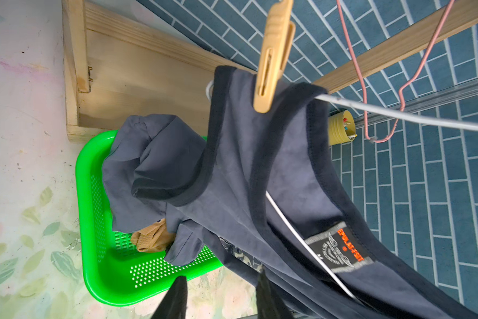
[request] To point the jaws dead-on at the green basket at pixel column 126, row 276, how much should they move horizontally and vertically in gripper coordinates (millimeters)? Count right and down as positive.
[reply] [-172, 216]
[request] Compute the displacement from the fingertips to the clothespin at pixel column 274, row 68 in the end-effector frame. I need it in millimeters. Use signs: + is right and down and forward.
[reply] [34, -92, 70]
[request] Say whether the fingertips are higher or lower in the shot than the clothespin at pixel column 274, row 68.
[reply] lower
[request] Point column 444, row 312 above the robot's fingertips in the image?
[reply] no
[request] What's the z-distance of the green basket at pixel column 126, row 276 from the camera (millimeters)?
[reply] 332
